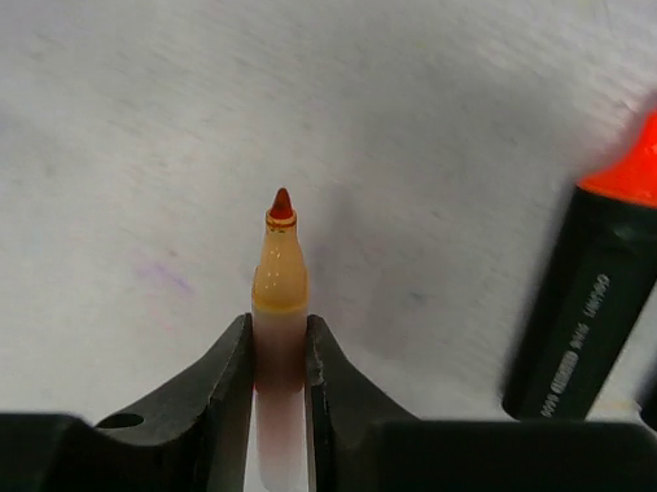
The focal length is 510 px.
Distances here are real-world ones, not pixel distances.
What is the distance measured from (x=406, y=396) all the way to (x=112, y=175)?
0.140 m

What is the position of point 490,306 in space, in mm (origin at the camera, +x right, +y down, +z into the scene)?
(51, 19, 163)

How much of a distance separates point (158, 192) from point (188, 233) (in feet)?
0.064

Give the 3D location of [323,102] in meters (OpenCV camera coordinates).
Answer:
(-0.002, -0.045, 0.164)

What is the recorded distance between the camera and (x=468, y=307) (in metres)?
0.165

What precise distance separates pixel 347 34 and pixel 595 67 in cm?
6.9

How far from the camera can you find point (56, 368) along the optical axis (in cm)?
23.5

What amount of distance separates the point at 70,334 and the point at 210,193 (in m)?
0.105

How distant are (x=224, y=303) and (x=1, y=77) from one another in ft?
0.430

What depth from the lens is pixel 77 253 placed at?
21.3 cm

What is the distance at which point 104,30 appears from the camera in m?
0.183

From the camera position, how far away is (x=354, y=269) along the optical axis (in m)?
0.174

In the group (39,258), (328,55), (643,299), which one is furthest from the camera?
(39,258)

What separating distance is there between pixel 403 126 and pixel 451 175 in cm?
2.1

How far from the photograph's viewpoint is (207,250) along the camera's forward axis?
0.191m

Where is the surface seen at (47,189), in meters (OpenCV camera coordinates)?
(-0.119, -0.024, 0.209)

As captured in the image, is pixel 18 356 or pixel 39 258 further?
pixel 18 356

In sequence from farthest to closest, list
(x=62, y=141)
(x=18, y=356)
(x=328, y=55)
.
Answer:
(x=18, y=356), (x=62, y=141), (x=328, y=55)

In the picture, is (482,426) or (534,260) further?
(534,260)

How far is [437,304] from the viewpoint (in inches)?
6.61

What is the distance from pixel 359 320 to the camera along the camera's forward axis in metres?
0.178

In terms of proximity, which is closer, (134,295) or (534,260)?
(534,260)

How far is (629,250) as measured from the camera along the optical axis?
0.434ft
